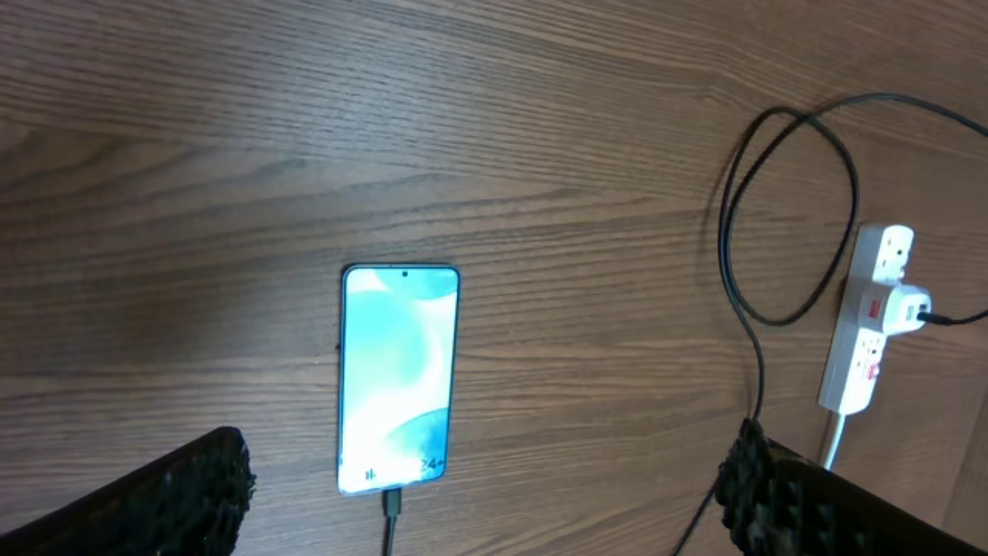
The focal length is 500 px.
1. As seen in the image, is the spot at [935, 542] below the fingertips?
yes
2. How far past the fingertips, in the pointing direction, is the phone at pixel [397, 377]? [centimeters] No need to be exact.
20 centimeters
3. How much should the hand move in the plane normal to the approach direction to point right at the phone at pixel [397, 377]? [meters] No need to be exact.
0.06 meters left and 0.13 meters down
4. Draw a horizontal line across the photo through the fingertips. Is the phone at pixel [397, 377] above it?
yes
